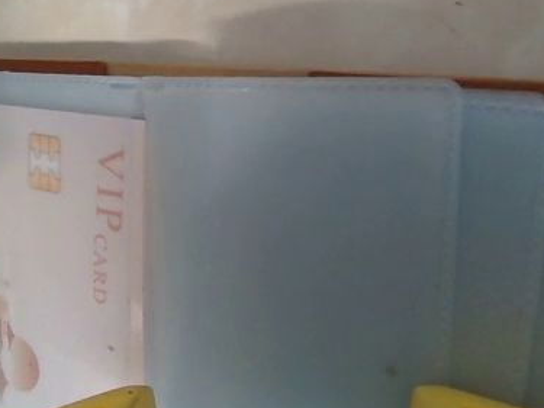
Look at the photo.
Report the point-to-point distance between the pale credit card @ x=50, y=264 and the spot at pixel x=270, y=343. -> Just about 5 centimetres.
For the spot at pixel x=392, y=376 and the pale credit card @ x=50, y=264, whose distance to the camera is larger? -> The pale credit card @ x=50, y=264 is the more distant one.
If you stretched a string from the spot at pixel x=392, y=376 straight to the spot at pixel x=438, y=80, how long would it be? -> approx 5 centimetres
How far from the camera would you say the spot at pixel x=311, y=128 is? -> It's about 9 centimetres away.
